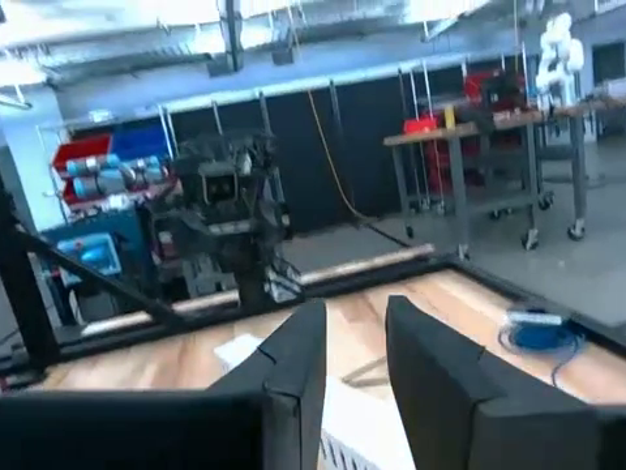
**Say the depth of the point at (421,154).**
4.05m.

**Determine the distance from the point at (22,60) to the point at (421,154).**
4.13m.

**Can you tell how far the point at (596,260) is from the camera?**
2.76m.

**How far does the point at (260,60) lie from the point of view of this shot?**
4.55m.

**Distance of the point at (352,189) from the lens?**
4.45m.

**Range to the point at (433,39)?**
4.50m.

